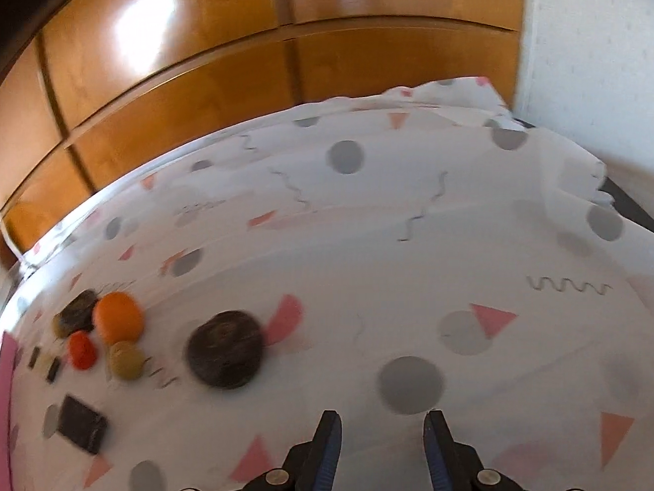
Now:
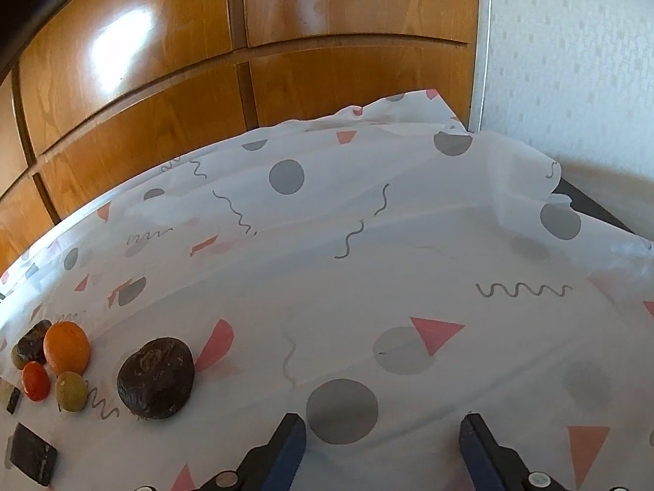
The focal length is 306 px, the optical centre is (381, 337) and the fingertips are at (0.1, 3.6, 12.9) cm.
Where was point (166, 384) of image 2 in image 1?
[240, 358]
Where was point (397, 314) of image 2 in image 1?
[457, 300]
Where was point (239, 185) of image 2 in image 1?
[293, 162]
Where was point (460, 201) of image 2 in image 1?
[512, 194]
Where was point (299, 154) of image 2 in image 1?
[357, 136]
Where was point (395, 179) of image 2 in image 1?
[452, 168]
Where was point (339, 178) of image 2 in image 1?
[397, 162]
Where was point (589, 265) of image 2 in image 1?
[628, 266]
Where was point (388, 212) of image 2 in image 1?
[446, 199]
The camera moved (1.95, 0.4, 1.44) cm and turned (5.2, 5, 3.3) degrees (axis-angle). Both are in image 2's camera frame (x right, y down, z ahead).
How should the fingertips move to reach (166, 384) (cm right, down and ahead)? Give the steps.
In image 1: (240, 358)
Lens distortion: too large to triangulate
Depth ≈ 11.0 cm
Right of the camera ≈ -9.6 cm
Down from the camera ≈ 2.1 cm
From the fingertips = (right, down, depth) - fingertips = (-9.6, 2.1, 11.0) - (0.1, 3.6, 12.9) = (-9.7, -1.5, -1.9) cm
Between the fingers? no
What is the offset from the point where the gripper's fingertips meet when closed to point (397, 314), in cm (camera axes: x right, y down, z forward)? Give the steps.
In image 1: (457, 300)
Lens distortion: too large to triangulate
Depth ≈ 15.8 cm
Right of the camera = (x - centre x) × depth / focal length = (397 - 381) × 15.8 / 306 = 0.8 cm
Down from the camera = (y - centre y) × depth / focal length = (314 - 337) × 15.8 / 306 = -1.2 cm
From the fingertips = (right, down, depth) - fingertips = (0.8, -1.2, 15.8) - (0.1, 3.6, 12.9) = (0.7, -4.8, 2.9) cm
Between the fingers? no
